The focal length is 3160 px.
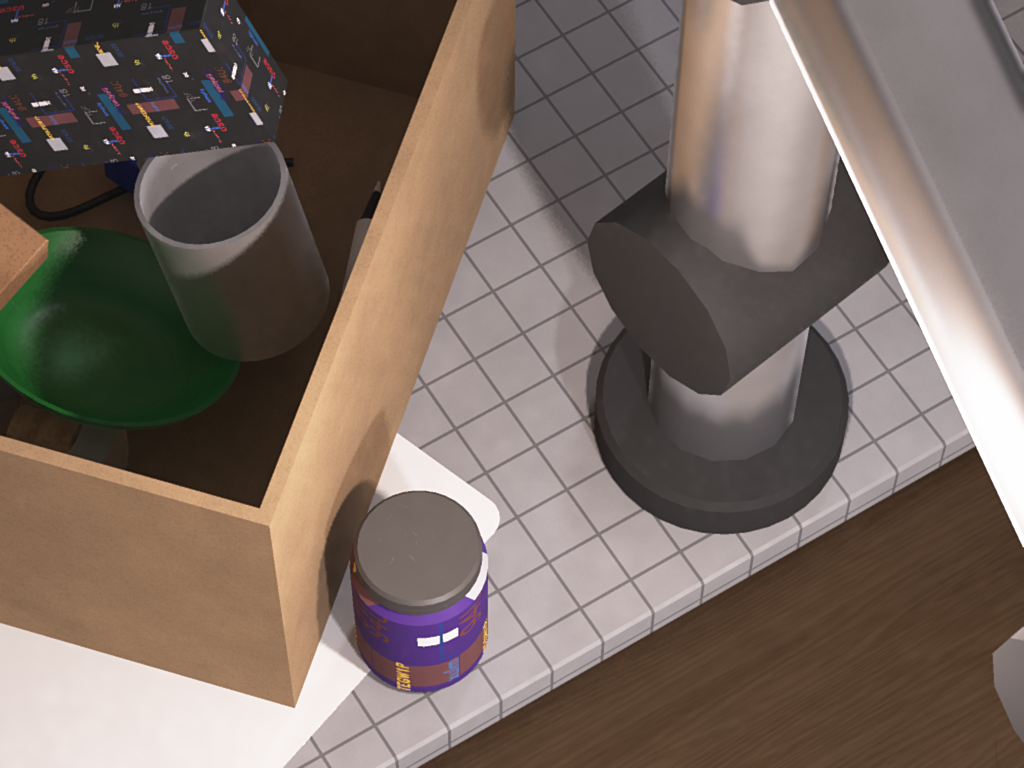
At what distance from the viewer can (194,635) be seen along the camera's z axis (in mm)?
1651

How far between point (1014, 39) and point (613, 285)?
415 mm

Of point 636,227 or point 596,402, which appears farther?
point 596,402

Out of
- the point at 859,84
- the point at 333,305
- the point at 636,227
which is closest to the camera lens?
the point at 859,84

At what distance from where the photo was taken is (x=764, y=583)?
272.3cm

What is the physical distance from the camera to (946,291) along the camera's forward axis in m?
1.261

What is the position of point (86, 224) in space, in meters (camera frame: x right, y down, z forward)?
(-0.248, -0.093, 1.840)

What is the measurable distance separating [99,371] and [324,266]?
6.49 inches

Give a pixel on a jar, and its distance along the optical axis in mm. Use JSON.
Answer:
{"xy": [420, 591], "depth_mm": 1608}

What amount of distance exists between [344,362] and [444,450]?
0.208 metres

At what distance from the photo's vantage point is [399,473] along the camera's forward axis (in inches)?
69.50

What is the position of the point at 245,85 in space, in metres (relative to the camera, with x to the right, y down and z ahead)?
(-0.137, -0.153, 1.623)

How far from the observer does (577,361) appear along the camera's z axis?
180.2 cm

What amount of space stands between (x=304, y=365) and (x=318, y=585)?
0.173 meters

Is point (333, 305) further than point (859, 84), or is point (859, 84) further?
point (333, 305)

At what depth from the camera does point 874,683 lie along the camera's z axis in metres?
2.678

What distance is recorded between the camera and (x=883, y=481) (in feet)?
5.800

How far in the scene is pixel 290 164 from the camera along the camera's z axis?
185.6cm
